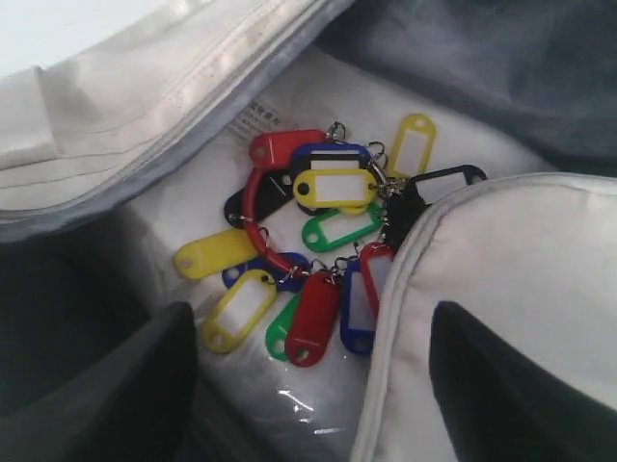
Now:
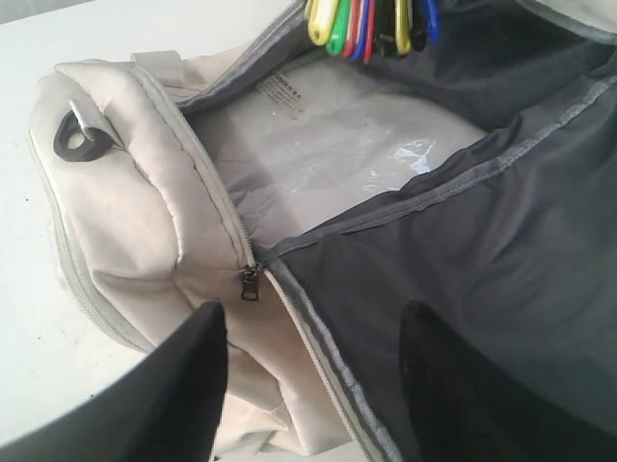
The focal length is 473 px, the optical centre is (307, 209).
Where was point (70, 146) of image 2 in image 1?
out of view
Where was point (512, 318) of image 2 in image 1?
out of view
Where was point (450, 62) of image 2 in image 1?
[504, 58]
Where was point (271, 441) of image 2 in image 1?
out of view
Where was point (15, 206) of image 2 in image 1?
out of view
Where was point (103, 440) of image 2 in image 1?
on the gripper
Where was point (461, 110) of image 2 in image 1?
[522, 130]
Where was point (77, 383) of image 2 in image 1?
out of view
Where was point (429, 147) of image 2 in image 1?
hidden
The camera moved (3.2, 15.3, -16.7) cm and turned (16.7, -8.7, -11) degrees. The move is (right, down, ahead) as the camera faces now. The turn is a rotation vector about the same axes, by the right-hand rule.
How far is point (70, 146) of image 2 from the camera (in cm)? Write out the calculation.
In image 1: out of view, so can't triangulate
Depth by eye ~ 26.5 cm
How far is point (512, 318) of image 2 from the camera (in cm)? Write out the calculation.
In image 1: out of view, so can't triangulate
Depth by eye ~ 34.8 cm
